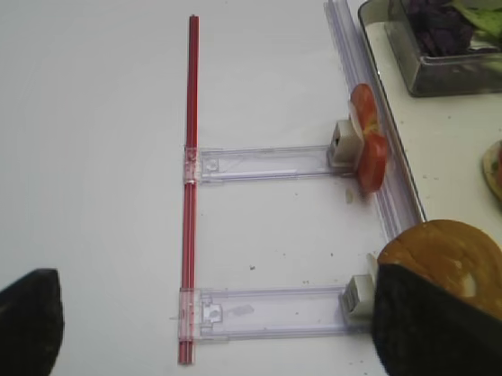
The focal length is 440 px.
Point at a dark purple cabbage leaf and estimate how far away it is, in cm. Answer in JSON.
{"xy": [443, 31], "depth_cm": 45.6}
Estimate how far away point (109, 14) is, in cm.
54.5
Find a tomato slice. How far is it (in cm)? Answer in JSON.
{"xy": [371, 171], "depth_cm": 34.4}
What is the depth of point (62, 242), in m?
0.373
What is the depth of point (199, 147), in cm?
42.1
